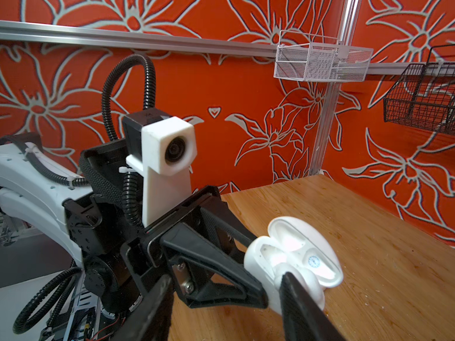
In the gripper's forward direction, the gap from the tips to the charging case at pixel <295, 250> measures 25 millimeters.
The lateral offset of the charging case at pixel <295, 250> from the gripper fingertips is 43 millimeters right.
